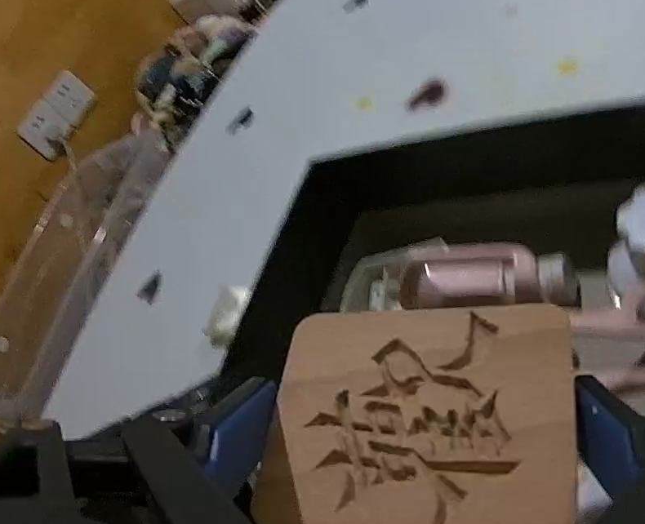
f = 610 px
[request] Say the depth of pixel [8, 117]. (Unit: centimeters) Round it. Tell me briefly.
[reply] It's about 102 centimetres away.
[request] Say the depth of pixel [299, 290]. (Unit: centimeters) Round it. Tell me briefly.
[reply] It's about 29 centimetres away.
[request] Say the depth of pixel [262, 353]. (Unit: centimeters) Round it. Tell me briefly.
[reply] It's about 27 centimetres away.
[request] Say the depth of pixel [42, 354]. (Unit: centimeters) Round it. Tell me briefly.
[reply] It's about 57 centimetres away.
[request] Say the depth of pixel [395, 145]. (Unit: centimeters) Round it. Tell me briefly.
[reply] It's about 27 centimetres away.
